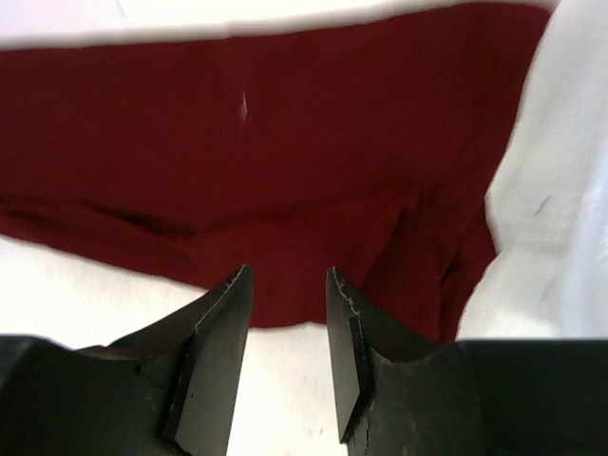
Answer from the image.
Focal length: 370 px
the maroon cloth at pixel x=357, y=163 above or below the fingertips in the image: Above.
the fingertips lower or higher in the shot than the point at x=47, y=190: Lower.
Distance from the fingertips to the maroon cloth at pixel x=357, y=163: 16.2 cm.
